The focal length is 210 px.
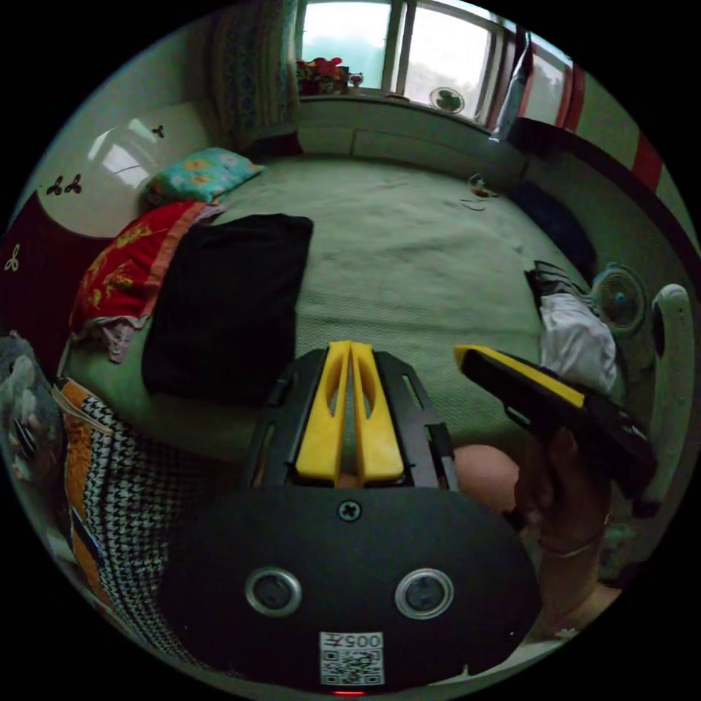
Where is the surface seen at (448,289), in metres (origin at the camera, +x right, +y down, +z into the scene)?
(0.278, -0.193, 0.544)

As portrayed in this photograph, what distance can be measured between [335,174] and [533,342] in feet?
4.41

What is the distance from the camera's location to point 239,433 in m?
0.37

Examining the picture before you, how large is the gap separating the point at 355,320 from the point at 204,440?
1.492 ft

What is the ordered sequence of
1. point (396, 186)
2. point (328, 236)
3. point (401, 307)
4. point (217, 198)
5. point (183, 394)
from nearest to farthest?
1. point (183, 394)
2. point (401, 307)
3. point (328, 236)
4. point (217, 198)
5. point (396, 186)

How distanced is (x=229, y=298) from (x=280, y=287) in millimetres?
116

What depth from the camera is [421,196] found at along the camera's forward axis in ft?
2.95

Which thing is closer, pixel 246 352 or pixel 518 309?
pixel 246 352

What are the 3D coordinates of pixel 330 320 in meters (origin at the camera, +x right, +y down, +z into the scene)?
(-0.054, -0.082, 0.475)

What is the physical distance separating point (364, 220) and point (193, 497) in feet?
4.25

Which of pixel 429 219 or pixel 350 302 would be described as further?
pixel 429 219

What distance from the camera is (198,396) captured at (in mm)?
360

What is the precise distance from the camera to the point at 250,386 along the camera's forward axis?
37.7 cm

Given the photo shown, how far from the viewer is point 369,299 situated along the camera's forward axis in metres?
0.50

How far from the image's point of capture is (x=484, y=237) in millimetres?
724

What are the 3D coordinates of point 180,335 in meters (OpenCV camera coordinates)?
(-0.363, -0.042, 0.337)

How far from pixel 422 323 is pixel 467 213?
906 mm

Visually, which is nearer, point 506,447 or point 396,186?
point 506,447

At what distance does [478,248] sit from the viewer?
0.67m

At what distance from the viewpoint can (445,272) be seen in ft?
1.90

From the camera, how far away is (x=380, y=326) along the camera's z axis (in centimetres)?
47.5

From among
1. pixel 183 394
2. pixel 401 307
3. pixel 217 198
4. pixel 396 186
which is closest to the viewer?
pixel 183 394

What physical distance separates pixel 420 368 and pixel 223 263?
528 millimetres
